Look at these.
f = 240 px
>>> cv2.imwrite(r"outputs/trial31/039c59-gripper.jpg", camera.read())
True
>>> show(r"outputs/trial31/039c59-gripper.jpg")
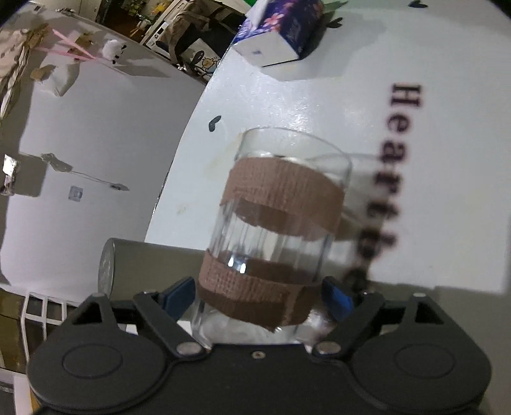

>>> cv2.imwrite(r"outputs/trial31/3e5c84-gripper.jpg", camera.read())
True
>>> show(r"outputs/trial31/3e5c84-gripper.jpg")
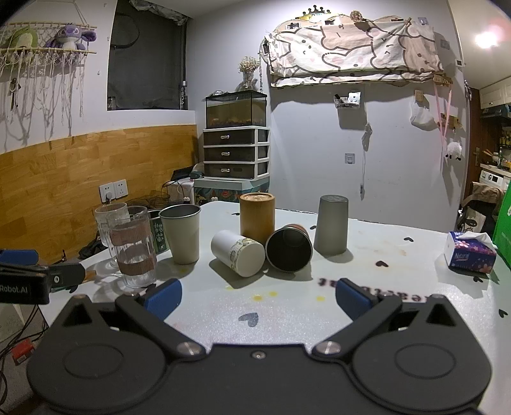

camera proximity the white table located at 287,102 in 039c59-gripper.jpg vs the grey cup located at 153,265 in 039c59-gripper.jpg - The grey cup.
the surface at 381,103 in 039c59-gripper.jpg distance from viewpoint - 16 cm.
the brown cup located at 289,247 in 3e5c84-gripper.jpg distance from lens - 42 cm.
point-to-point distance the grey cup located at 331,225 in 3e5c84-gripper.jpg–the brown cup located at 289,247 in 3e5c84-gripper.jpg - 11 cm.
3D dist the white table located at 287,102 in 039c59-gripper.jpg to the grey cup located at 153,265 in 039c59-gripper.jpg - 21 cm.
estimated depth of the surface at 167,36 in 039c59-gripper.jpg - 74 cm.
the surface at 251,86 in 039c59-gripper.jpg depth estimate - 29 cm.
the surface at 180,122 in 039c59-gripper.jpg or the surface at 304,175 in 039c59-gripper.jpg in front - The surface at 304,175 in 039c59-gripper.jpg.
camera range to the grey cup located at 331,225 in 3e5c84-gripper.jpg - 47 cm.
